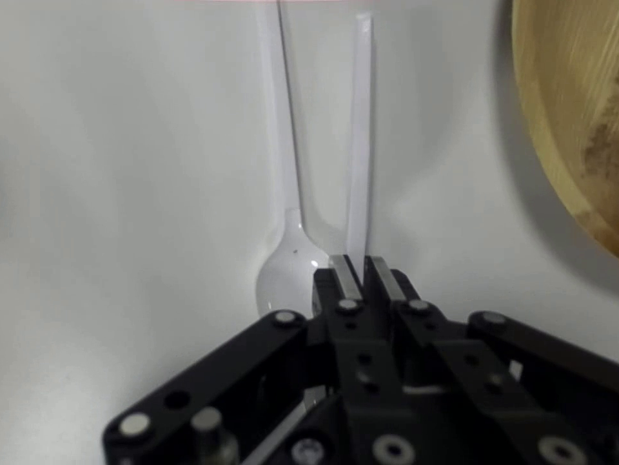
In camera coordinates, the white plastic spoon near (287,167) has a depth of 171 mm.
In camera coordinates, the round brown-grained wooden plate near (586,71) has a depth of 175 mm.
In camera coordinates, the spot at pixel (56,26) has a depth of 137 mm.
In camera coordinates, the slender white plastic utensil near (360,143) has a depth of 174 mm.
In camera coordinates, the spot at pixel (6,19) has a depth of 133 mm.
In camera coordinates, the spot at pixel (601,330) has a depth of 242 mm.
